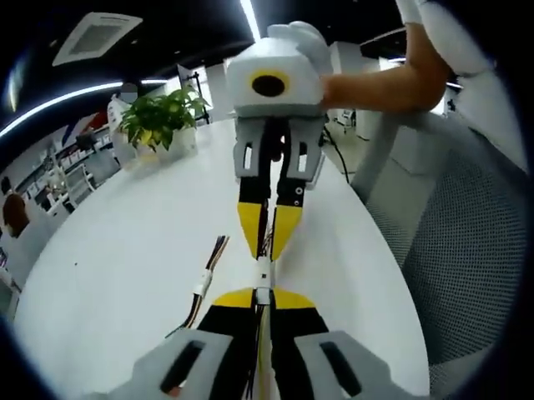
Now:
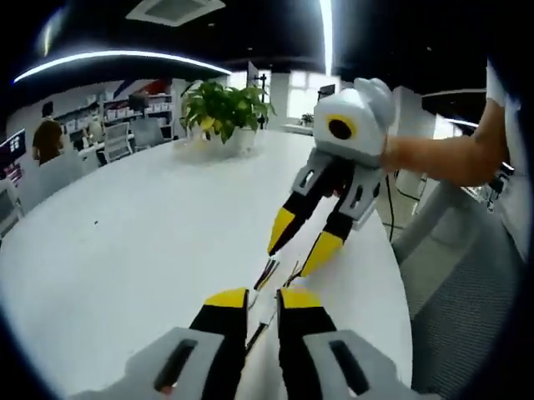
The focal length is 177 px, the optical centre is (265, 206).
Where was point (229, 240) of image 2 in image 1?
[184, 234]
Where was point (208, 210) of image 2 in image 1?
[162, 215]
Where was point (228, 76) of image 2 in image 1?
[164, 85]
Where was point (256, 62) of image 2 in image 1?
[187, 63]
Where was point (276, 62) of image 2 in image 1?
[207, 56]
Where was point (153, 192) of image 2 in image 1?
[116, 218]
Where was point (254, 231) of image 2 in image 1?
[205, 218]
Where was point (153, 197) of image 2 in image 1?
[117, 222]
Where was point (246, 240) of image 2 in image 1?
[198, 229]
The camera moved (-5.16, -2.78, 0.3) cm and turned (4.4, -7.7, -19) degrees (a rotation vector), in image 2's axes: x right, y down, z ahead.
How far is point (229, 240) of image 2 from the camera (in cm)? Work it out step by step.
In image 1: (184, 234)
Lens distortion: too large to triangulate
Depth ≈ 27.5 cm
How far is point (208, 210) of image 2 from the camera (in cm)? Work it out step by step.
In image 1: (162, 215)
Lens distortion: too large to triangulate
Depth ≈ 34.6 cm
